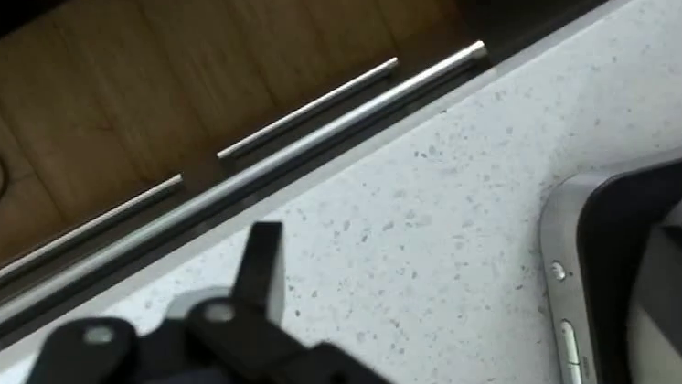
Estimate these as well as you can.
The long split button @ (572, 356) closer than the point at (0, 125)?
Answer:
yes
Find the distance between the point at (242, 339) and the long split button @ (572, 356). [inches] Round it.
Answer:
It comes to 10 in.
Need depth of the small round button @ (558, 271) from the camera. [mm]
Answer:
Maybe 319 mm.
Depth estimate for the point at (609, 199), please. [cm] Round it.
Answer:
31 cm.
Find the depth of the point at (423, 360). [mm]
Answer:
318 mm from the camera.
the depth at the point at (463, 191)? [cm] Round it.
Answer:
Maybe 32 cm.
